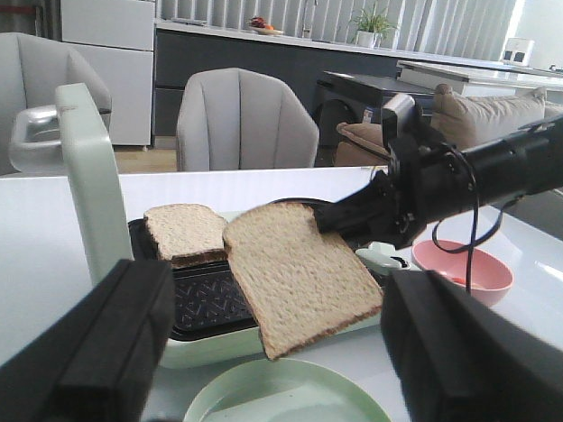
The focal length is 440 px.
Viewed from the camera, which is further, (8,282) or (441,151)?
(8,282)

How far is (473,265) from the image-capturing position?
0.664 meters

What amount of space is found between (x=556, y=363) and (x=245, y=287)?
0.285 metres

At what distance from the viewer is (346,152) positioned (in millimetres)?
2043

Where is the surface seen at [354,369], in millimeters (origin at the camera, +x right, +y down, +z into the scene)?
(78, 170, 489)

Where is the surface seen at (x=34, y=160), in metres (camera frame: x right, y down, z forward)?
(-0.181, -0.037, 0.326)

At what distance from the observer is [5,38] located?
1.484m

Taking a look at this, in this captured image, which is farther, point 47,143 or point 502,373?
point 47,143

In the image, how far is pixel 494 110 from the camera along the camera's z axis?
2.106m

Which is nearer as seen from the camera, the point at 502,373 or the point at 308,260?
the point at 502,373

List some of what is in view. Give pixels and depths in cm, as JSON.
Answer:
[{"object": "dark grill well", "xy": [204, 305], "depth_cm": 45.9}]

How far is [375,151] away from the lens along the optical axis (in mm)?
1882

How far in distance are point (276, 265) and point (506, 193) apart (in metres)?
0.212

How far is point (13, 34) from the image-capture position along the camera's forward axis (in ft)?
4.963

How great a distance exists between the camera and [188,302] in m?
0.461

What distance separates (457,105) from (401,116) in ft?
5.840

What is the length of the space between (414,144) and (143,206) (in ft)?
1.769

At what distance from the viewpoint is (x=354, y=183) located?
41.10 inches
